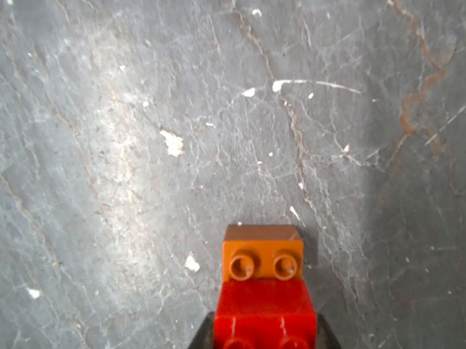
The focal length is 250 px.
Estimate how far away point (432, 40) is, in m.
0.110
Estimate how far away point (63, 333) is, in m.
0.118
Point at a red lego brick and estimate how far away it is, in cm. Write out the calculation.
Pixel: (266, 320)
Endpoints: (214, 342), (314, 342)
Span in the image = 314 - 214 = 100 px
True span ~ 3.0 cm
Depth = focal length * true span / span in the image = 250 * 3.0 / 100 = 7.5 cm
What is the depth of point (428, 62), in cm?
11.1
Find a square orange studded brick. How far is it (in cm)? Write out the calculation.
Pixel: (261, 250)
Endpoints: (222, 252), (302, 253)
Span in the image = sqrt((302 - 222)**2 + (253 - 252)**2) = 80 px
True span ~ 3.0 cm
Depth = focal length * true span / span in the image = 250 * 3.0 / 80 = 9.4 cm
